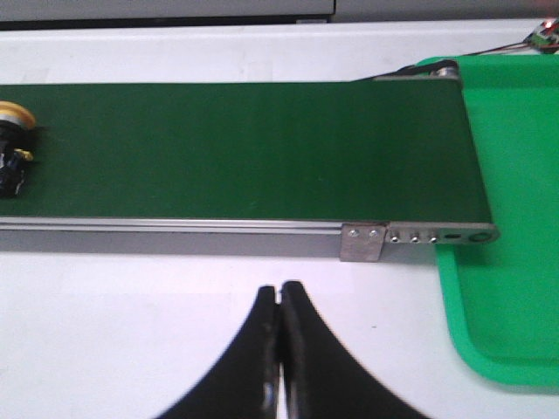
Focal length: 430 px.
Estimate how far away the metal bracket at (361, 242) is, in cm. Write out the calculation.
Physical size ≈ 3.3 cm
Edges: (341, 242), (383, 242)
Size in pixels = 383 - 341 = 42 px
Distance = focal length × physical size / size in pixels = 430 × 3.3 / 42 = 33.8 cm
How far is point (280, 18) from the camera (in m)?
0.544
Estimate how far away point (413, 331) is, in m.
0.344
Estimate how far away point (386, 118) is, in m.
0.368
